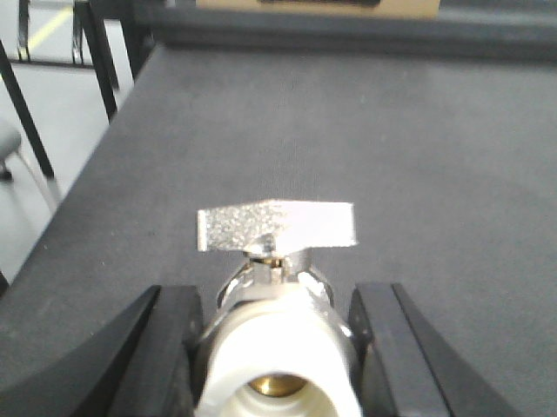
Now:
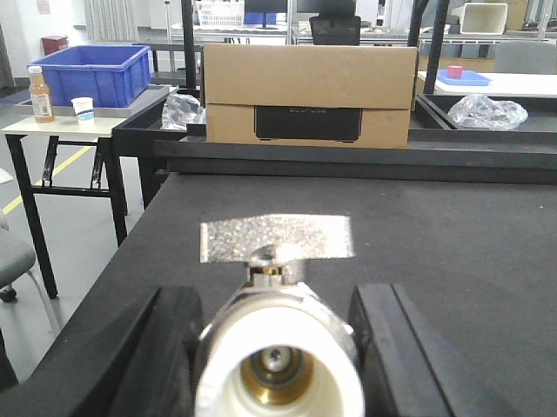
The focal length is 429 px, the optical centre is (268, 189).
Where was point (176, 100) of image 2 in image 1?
out of view
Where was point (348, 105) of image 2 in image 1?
out of view
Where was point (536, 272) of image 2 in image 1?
out of view
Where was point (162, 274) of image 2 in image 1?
[150, 171]
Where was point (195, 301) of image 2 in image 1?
on the gripper
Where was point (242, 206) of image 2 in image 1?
[240, 89]
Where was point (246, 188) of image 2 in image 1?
[245, 66]
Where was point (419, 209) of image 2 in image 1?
[444, 95]
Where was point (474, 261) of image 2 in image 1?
[505, 159]
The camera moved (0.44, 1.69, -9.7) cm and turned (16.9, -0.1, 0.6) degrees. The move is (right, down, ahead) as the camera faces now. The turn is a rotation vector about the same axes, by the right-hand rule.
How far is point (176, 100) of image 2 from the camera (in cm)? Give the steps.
In image 1: out of view, so can't triangulate
Depth by eye: about 141.2 cm
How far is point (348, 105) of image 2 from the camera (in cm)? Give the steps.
In image 1: out of view, so can't triangulate
Depth by eye: about 93.9 cm
